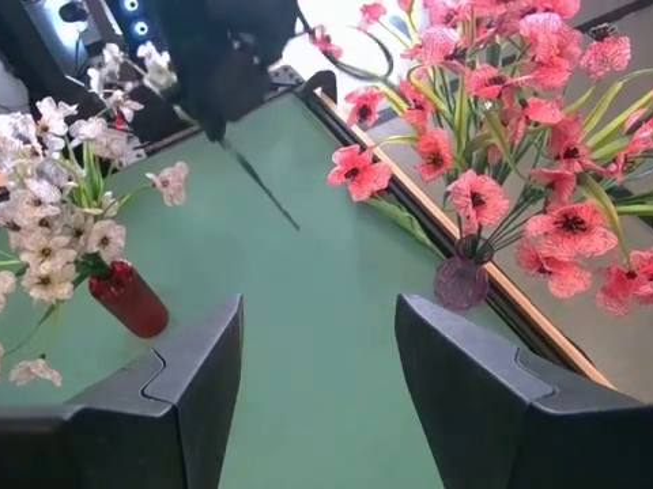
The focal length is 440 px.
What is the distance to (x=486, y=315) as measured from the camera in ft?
1.780

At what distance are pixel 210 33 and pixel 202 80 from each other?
0.170ft

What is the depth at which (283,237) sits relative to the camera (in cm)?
61.4

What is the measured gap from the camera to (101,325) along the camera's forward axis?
0.550 m

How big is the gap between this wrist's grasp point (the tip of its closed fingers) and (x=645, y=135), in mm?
191

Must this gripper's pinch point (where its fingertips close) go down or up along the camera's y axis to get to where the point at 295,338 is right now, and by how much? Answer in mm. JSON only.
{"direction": "down", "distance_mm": 96}

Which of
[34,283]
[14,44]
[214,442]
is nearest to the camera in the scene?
[214,442]

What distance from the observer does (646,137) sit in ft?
0.698

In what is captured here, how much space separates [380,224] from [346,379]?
0.220 metres

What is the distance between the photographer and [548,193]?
22.5 centimetres

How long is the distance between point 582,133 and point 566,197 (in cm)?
3.6

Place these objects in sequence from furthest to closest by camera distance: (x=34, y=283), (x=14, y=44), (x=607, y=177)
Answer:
(x=14, y=44) → (x=34, y=283) → (x=607, y=177)

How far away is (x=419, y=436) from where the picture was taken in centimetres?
47.0

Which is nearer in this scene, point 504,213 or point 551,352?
point 504,213

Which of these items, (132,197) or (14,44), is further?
(132,197)

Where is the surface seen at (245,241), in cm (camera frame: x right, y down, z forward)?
(-11.5, -0.5, 61.4)

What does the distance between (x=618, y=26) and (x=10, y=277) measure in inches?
110.03

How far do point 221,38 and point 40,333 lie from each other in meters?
0.440

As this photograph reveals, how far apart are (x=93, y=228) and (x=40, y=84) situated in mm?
320

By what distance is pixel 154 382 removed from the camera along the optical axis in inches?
2.42

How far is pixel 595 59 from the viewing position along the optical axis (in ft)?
0.774

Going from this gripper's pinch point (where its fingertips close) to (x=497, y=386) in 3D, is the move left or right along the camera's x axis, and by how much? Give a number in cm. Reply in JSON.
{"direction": "right", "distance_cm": 2.4}

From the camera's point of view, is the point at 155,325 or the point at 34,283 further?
the point at 155,325

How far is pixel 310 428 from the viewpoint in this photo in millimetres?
477

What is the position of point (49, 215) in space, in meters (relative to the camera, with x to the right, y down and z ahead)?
(-0.194, -0.020, 0.292)

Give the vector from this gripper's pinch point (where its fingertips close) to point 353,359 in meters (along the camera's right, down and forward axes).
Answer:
(0.028, 0.116, 0.408)

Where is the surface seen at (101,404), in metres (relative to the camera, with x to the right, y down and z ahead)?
(-0.029, 0.021, 0.055)
